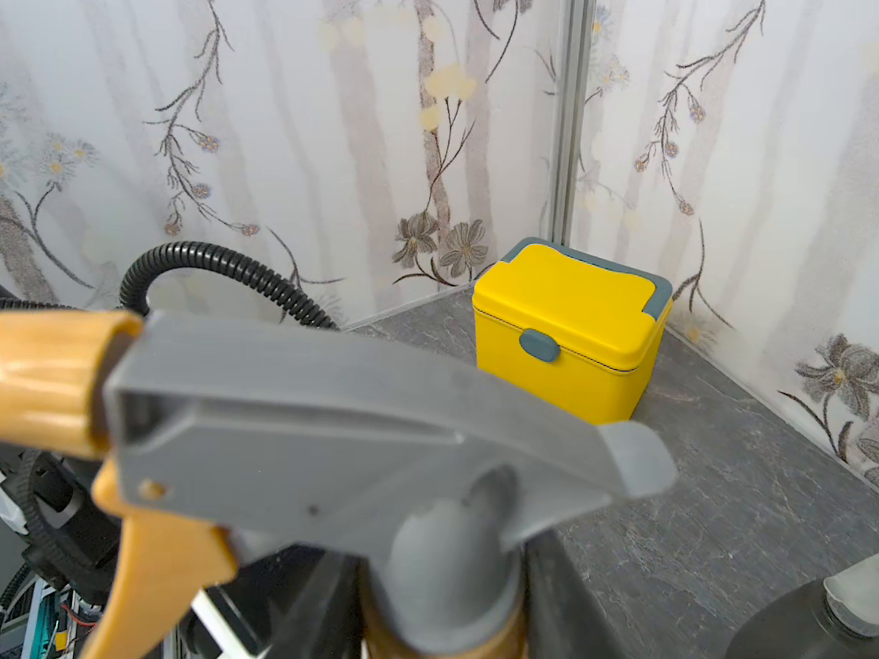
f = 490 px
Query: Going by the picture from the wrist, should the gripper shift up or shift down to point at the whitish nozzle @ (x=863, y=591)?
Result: Down
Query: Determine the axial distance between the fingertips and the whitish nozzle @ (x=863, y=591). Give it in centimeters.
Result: 13.1 centimeters
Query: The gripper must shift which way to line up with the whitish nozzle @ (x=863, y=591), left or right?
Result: Right
